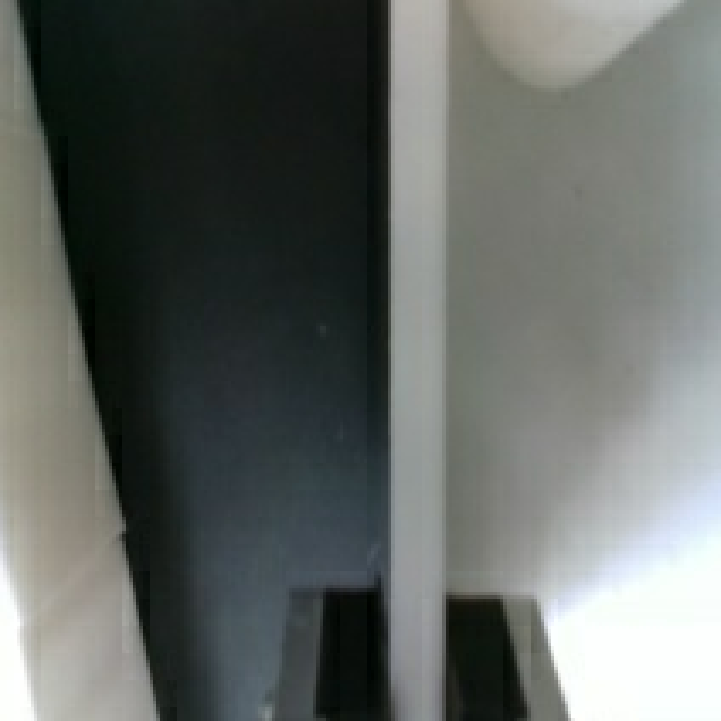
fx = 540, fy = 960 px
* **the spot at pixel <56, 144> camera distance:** 115 millimeters
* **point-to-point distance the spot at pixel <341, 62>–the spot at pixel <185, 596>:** 72 millimeters
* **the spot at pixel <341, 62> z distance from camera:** 105 millimeters
